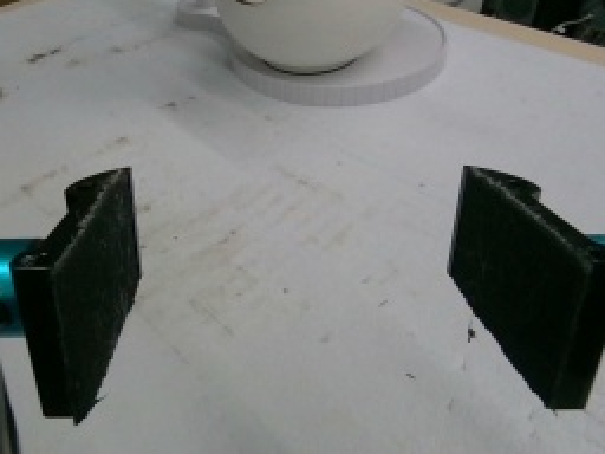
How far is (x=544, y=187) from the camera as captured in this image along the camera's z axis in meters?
0.29

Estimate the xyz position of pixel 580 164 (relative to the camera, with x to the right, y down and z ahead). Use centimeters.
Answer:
(15.5, -3.5, 30.3)

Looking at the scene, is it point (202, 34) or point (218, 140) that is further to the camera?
point (202, 34)

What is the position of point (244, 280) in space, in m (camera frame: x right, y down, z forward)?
(-0.028, 0.025, 0.243)

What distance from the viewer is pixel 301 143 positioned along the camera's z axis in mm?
326

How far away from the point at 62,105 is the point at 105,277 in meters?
0.34

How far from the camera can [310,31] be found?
0.32 m

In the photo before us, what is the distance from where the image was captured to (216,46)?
1.427ft

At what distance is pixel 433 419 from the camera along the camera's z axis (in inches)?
7.61

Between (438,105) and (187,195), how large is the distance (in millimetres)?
180

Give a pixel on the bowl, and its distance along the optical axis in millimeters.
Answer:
(310, 1), 304 millimeters

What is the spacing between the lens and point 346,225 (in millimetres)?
269

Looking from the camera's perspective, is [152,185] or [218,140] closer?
[152,185]

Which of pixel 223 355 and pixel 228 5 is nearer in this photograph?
pixel 223 355

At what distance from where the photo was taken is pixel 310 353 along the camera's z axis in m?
0.21

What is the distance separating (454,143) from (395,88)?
64 millimetres

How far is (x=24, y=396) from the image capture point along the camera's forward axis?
0.655ft

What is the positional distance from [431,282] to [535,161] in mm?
115
